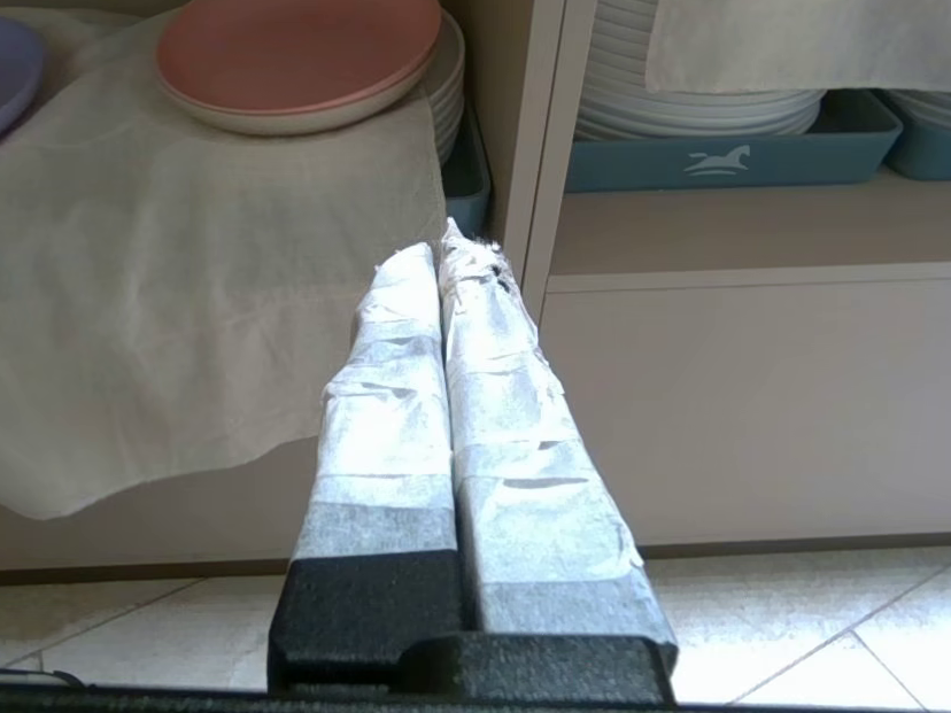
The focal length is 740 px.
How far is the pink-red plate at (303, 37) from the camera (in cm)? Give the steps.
Actual size ≈ 19.1 cm
Edges: (158, 62), (441, 15)
Size in the image = √((441 − 158)² + (62 − 15)²) = 287 px
Depth = focal length × actual size ÷ size in the image = 740 × 19.1 ÷ 287 = 49.2 cm
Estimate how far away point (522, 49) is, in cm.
36.9
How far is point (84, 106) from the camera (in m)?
0.483
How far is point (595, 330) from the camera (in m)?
0.491
